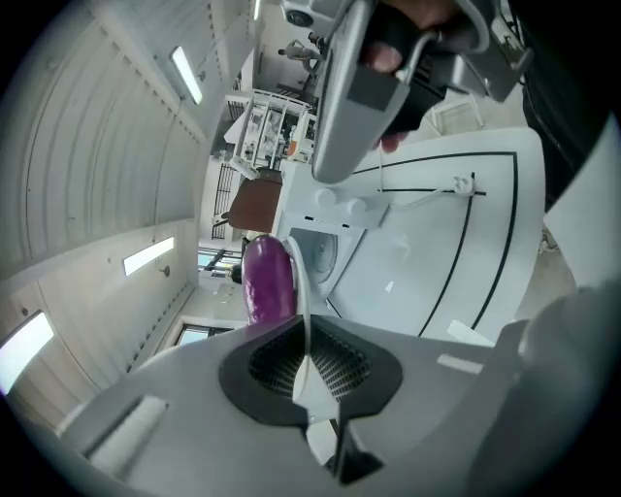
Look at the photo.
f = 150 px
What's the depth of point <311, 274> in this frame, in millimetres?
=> Around 617mm.
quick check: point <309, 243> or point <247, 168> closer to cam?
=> Point <247, 168>.
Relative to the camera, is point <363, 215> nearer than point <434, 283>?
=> No.
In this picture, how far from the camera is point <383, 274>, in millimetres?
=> Around 335mm.
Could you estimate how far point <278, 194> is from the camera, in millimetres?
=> Around 341mm.
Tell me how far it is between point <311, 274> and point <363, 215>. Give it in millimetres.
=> Around 362mm.
